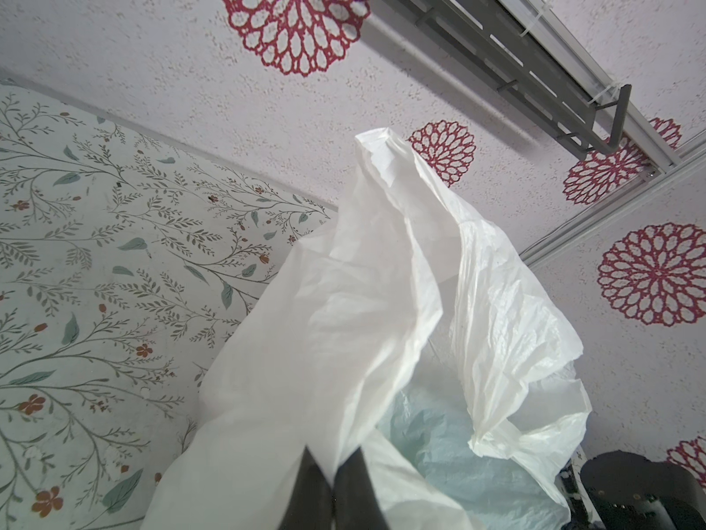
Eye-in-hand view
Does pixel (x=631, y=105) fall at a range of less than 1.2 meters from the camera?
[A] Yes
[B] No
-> [A] Yes
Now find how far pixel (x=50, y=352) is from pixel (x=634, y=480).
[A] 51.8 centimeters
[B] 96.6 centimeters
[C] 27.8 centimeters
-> [A] 51.8 centimeters
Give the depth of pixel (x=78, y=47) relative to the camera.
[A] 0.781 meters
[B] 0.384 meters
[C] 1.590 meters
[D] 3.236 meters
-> [B] 0.384 meters
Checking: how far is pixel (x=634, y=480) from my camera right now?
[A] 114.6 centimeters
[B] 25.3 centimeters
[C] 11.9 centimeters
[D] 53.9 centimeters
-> [B] 25.3 centimeters
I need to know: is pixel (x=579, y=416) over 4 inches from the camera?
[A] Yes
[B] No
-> [A] Yes
